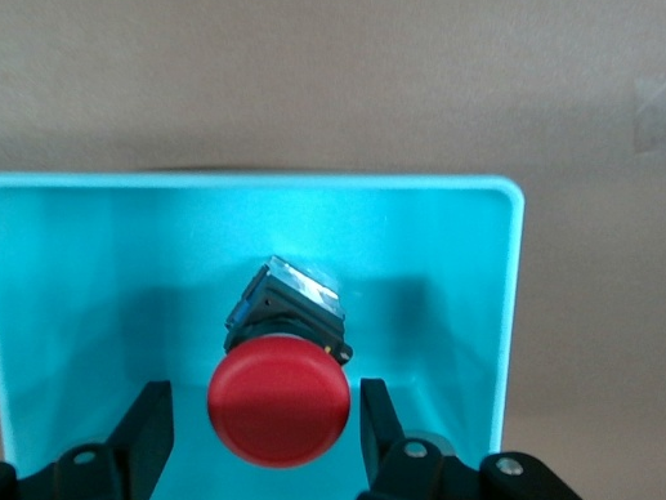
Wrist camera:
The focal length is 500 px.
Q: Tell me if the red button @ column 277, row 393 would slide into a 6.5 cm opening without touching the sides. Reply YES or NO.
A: YES
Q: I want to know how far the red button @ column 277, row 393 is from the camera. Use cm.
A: 12.8 cm
